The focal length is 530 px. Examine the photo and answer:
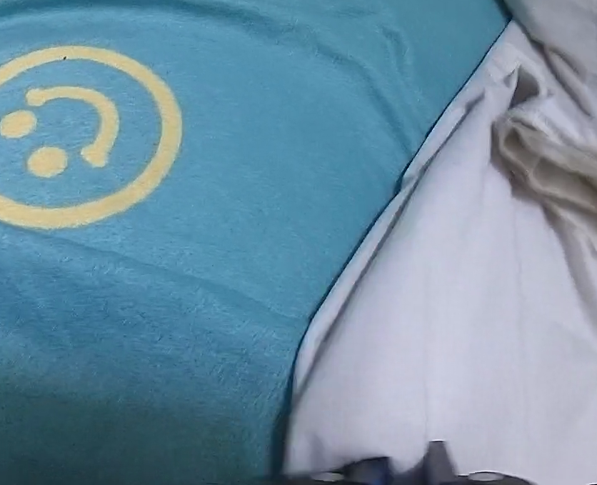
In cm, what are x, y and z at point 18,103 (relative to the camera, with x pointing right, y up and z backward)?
(-8.8, 4.5, -14.6)

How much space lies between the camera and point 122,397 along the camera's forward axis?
13.3 cm

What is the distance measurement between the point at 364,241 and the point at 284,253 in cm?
3.0

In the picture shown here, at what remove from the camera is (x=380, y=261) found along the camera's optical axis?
0.556 ft

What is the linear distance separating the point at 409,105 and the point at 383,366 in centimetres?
12.1

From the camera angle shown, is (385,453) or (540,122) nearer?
(385,453)

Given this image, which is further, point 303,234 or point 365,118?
point 365,118

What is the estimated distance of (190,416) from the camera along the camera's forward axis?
14.0 centimetres

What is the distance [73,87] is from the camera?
0.511 feet

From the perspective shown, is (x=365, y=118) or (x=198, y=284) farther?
(x=365, y=118)

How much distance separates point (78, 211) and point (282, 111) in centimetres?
8.1

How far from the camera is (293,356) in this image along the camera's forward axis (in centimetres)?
15.9

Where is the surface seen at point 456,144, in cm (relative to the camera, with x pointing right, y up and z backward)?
(6.2, 4.1, -20.7)

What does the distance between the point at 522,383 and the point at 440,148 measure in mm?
99

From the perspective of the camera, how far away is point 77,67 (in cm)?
15.9

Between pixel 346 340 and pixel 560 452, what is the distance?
9.8 cm

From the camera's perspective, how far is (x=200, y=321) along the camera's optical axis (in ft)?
0.49

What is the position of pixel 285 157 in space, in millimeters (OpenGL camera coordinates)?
(-5, 29, -184)

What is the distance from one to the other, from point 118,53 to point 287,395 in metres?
0.13

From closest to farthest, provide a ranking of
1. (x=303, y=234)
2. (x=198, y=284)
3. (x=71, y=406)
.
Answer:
(x=71, y=406) < (x=198, y=284) < (x=303, y=234)

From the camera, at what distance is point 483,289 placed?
0.18 metres

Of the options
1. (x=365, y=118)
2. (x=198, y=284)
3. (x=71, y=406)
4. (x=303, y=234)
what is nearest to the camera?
(x=71, y=406)

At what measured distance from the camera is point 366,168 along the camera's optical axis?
0.655 feet
